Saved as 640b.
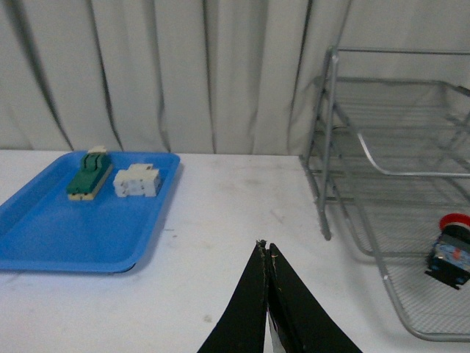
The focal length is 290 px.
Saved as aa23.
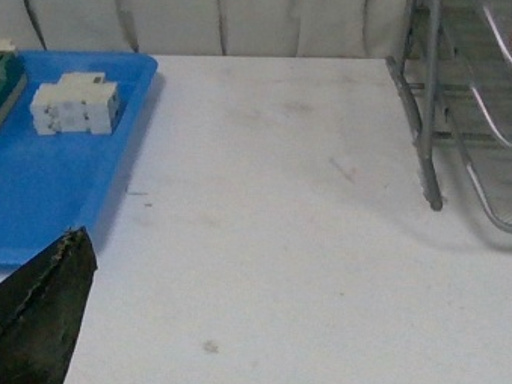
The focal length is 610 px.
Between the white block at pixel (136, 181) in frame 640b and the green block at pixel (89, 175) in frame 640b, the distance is 10.1 centimeters.
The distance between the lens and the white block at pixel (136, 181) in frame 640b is 54.0 centimeters.
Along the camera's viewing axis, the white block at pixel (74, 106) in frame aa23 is 58.0 centimeters out.
